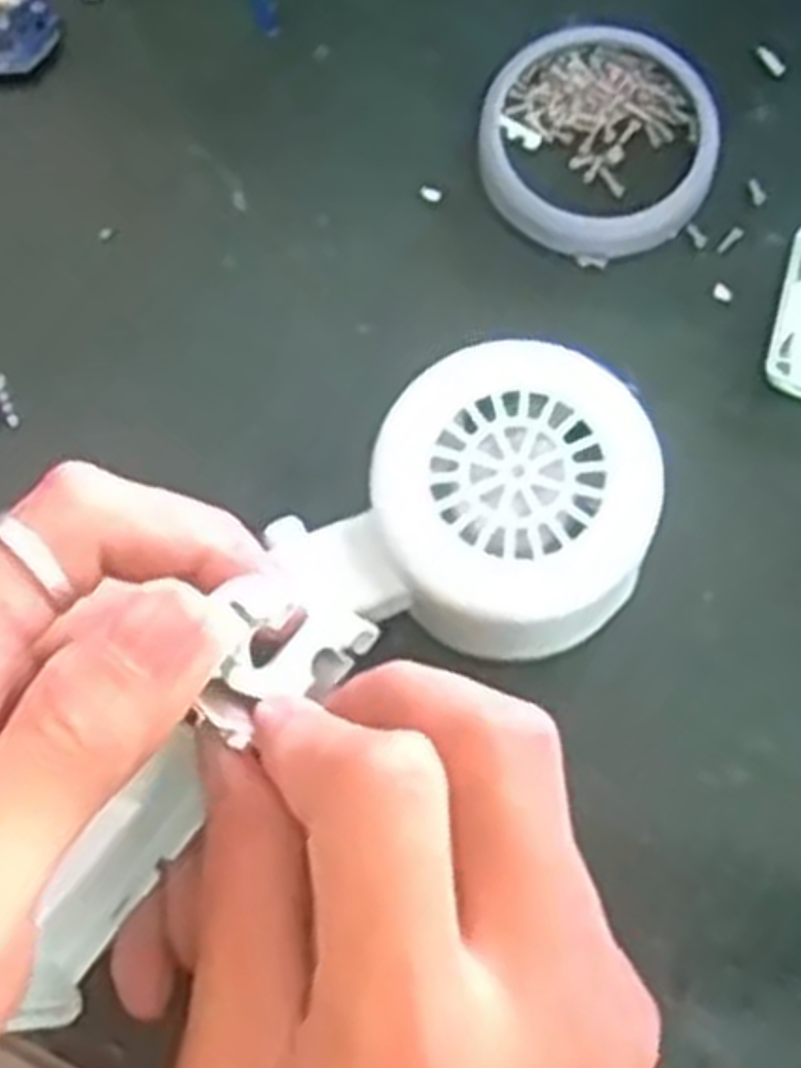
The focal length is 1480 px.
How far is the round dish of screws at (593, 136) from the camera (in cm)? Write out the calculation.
Endpoints: (477, 145), (719, 145)
Real size ≈ 6.0 cm
Size in pixels = 719 − 477 = 242 px
Depth = focal length × real size ÷ size in pixels = 1480 × 6.0 ÷ 242 = 36.7 cm
